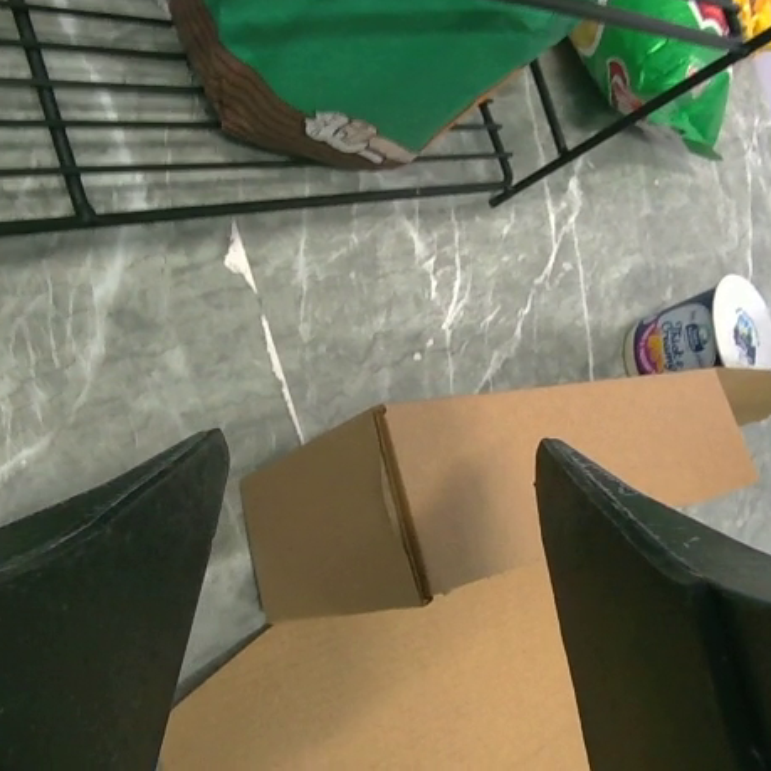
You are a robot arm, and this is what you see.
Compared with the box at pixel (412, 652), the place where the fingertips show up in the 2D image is higher.
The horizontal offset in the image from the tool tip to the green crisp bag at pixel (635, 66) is 13cm to the right.
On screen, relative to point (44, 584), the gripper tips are higher.
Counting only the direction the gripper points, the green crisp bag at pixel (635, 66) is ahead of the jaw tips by 27cm.
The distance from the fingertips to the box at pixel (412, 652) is 15cm.
